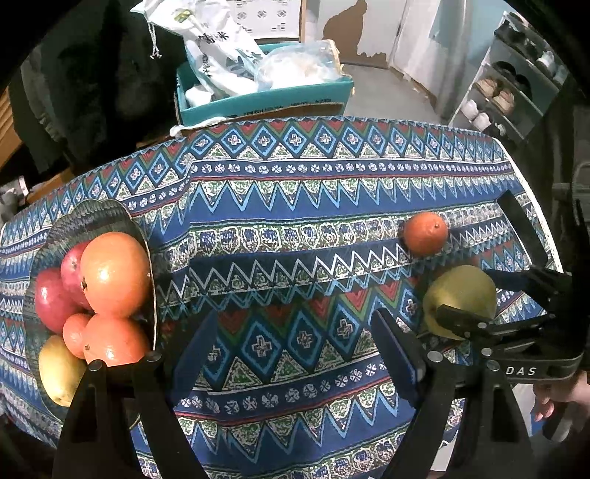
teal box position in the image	(266, 100)
